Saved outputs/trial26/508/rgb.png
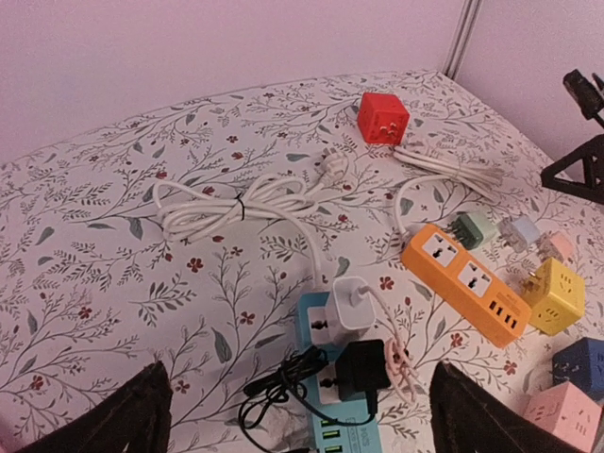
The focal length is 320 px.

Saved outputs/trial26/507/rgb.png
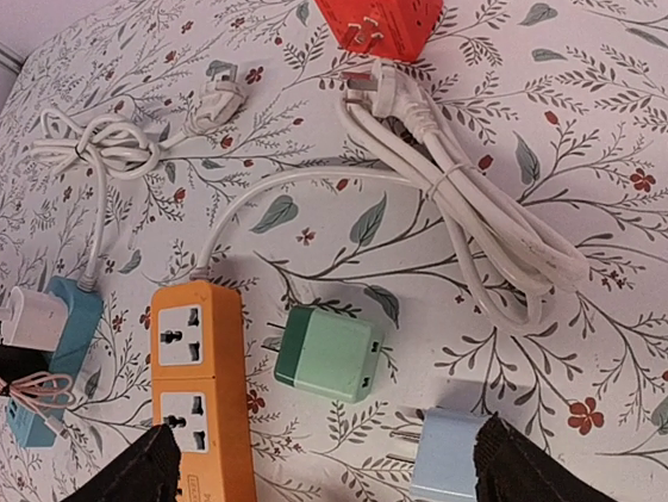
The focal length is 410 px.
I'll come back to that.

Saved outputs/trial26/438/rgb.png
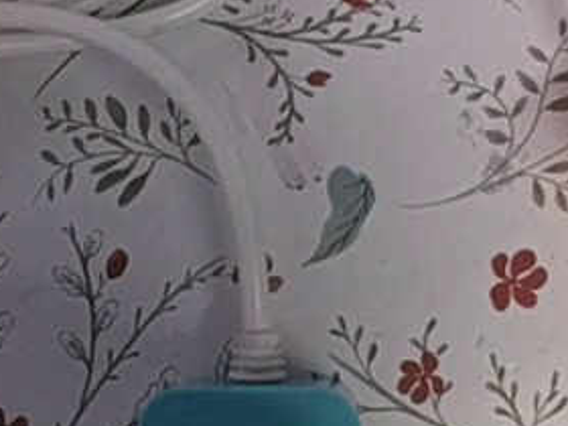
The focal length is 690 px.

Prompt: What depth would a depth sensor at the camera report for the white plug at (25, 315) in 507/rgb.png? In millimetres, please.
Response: 225 mm.

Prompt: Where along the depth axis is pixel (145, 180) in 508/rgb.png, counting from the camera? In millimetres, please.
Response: It's 385 mm away.

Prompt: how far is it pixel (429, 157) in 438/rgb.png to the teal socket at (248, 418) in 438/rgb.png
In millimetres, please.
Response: Around 85 mm.

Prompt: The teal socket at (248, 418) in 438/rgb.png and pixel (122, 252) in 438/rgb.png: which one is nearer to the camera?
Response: The teal socket at (248, 418) in 438/rgb.png is closer.

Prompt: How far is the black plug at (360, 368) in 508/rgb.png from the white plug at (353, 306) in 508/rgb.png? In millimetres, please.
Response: ~48 mm

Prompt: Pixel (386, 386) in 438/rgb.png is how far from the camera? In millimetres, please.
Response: About 172 mm from the camera.

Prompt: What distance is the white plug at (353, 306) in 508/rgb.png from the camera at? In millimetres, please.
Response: Depth: 224 mm.

